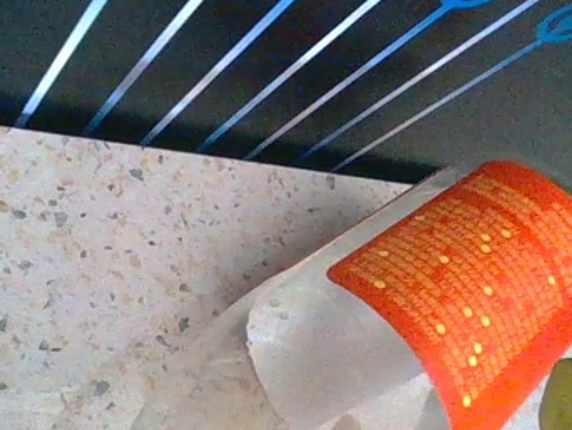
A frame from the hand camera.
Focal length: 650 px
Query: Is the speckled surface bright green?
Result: No, the speckled surface is a pale, pinkish-beige colour.
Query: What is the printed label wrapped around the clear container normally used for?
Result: Giving product information
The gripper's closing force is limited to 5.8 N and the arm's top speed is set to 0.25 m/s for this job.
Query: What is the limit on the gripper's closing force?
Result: The gripper's closing force is limited to 5.8 N.
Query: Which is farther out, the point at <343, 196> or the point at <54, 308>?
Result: the point at <343, 196>
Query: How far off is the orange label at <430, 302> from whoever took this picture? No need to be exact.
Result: 14 centimetres
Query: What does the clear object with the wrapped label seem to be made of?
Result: Clear plastic
